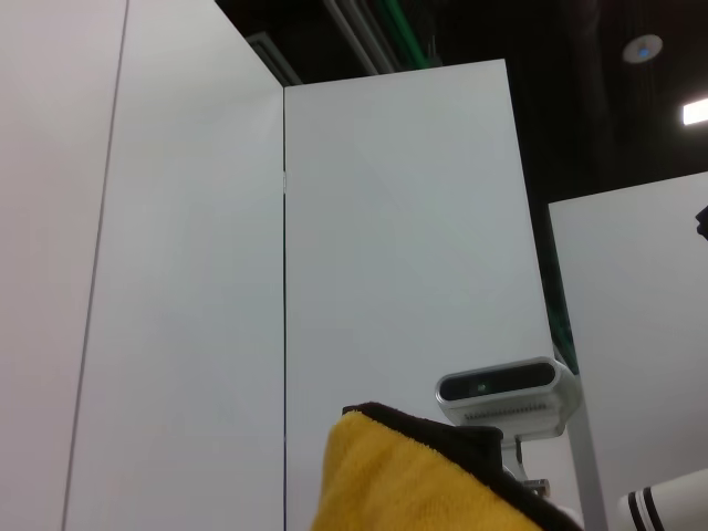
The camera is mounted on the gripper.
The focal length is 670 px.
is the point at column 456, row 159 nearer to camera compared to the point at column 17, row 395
no

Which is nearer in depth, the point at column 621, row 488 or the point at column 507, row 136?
the point at column 507, row 136

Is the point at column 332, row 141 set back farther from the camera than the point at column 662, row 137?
no

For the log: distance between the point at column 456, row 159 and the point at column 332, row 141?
approximately 22.4 cm

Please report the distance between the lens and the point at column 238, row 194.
approximately 102.7 cm

